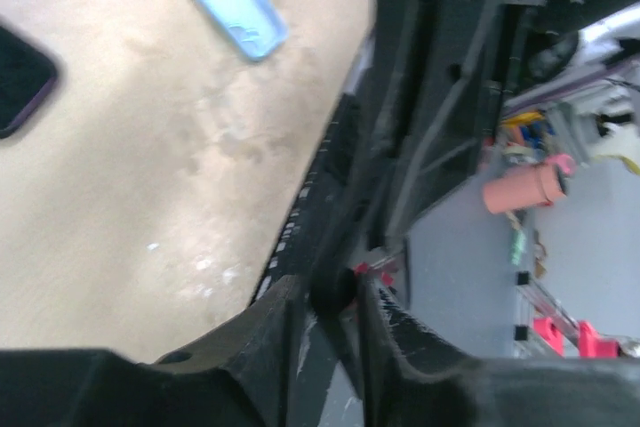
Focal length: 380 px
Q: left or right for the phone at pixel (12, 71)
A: left
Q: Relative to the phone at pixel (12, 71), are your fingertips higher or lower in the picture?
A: lower
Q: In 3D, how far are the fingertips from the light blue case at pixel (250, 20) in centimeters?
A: 37.8
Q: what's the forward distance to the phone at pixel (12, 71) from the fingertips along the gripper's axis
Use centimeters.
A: 15.8
